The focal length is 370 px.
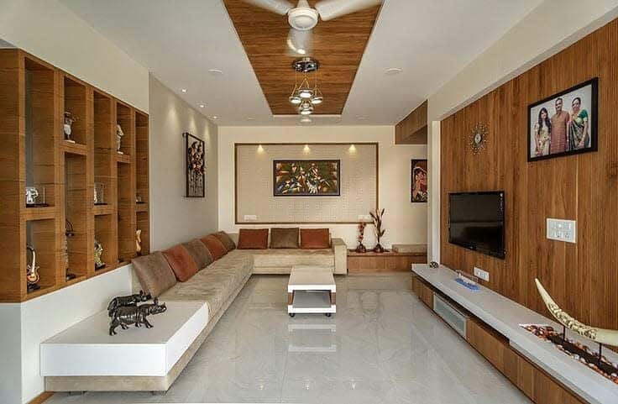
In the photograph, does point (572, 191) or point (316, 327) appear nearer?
point (572, 191)

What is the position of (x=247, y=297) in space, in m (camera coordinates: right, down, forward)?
(-0.91, 1.41, 5.40)

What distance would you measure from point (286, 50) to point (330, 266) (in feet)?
13.6

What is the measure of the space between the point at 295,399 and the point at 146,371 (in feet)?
3.56

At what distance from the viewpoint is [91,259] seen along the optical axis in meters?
3.25

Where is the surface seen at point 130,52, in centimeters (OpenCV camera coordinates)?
(-184, -154, 376)

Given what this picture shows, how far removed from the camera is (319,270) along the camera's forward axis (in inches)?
221

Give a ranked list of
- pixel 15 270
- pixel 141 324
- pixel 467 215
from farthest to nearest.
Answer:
pixel 467 215
pixel 141 324
pixel 15 270

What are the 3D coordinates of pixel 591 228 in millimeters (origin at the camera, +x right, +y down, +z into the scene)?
(1931, 178, 2498)

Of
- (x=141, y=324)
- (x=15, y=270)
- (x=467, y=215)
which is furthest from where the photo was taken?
(x=467, y=215)

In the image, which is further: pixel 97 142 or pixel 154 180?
pixel 154 180

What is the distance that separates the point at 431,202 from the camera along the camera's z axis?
211 inches

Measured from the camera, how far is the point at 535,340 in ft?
8.20

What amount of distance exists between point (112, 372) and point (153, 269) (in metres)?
1.53

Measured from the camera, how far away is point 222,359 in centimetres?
329

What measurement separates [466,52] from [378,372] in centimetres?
321

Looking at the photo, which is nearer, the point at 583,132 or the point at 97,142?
the point at 583,132

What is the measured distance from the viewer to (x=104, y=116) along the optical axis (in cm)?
359

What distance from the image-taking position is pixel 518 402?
2590 mm

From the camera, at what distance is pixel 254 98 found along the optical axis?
5500mm

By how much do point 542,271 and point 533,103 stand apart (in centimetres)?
142

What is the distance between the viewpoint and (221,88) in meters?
4.97

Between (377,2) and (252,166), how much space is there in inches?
212
